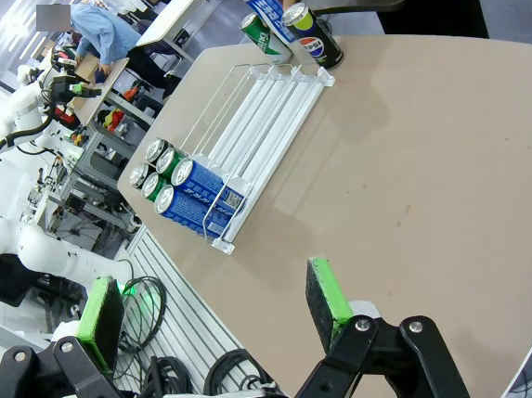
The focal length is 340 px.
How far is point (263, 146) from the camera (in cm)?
65.3
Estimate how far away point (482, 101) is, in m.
0.372
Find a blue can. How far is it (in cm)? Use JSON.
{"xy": [193, 179], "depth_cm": 53.1}
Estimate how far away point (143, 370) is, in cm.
80.2
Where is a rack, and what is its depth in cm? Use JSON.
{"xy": [259, 108], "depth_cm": 72.7}
